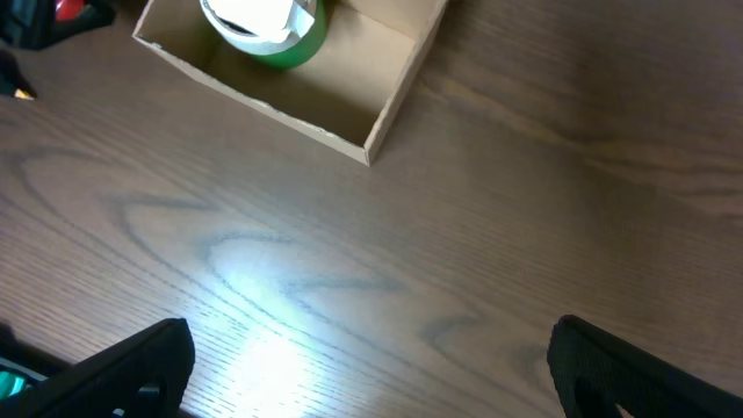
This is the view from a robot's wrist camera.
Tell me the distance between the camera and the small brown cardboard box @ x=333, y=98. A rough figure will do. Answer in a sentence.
The camera is 365 millimetres from the small brown cardboard box.

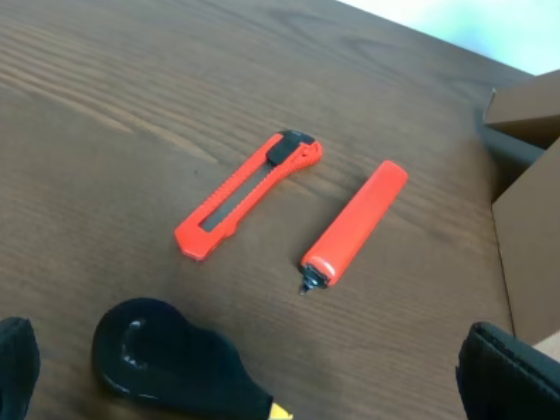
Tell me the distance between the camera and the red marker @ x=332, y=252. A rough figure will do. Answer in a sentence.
The camera is 256 millimetres from the red marker @ x=332, y=252.

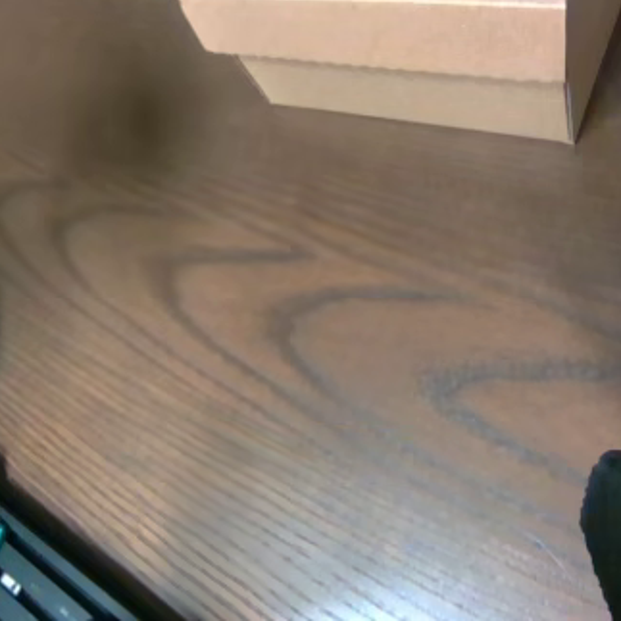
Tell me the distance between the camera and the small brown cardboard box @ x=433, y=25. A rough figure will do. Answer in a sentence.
The camera is 265 millimetres from the small brown cardboard box.

